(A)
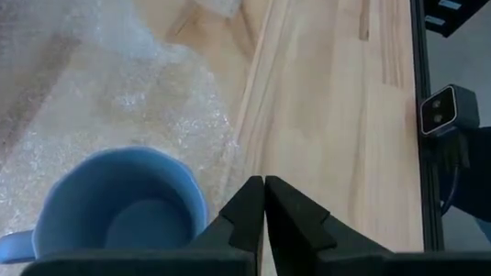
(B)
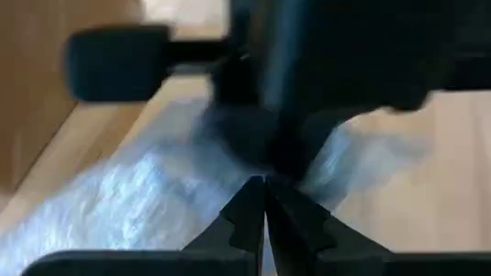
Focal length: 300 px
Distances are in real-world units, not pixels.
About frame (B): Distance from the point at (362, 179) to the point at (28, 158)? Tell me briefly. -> I'd say 29.2 cm.
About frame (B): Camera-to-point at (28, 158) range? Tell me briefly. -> It's about 25.2 cm away.
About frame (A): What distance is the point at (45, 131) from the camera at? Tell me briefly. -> It's 26.7 cm away.
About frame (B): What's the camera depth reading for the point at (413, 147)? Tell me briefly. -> Around 28.3 cm.
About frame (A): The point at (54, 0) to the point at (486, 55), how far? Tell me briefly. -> Somewhere around 176.3 cm.
